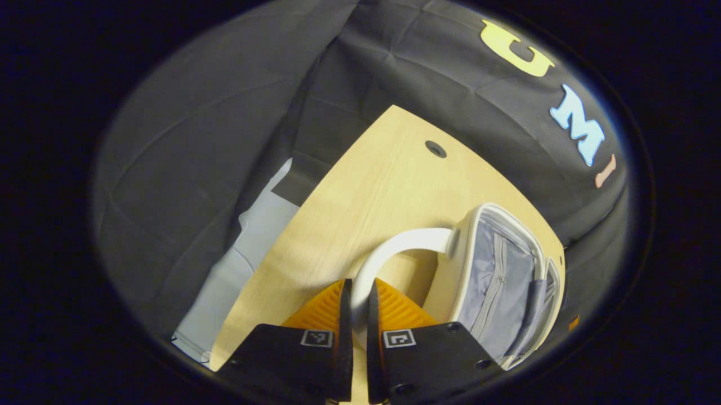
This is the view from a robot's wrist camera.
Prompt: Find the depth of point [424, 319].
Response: 8.1 cm

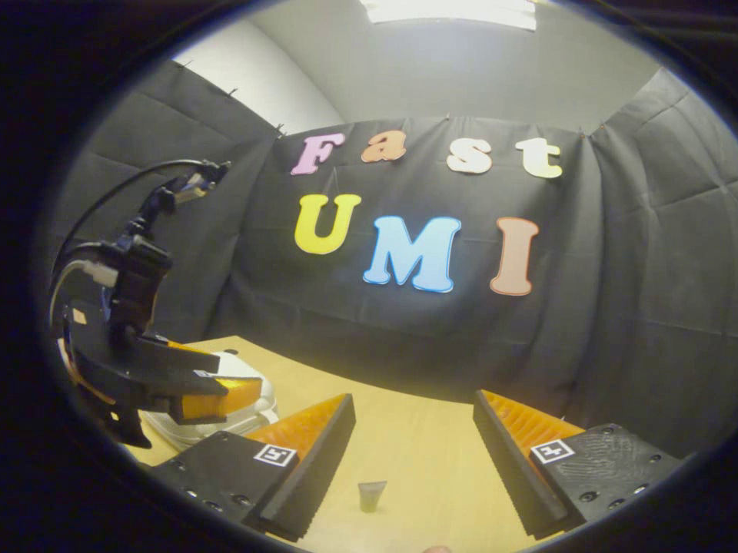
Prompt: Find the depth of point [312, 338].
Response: 97.0 cm

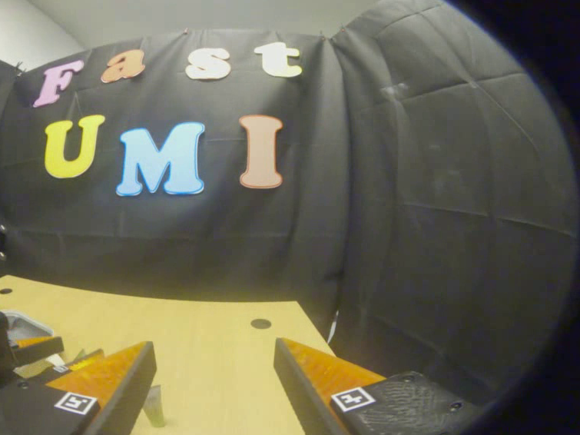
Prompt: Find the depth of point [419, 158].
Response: 61.7 cm

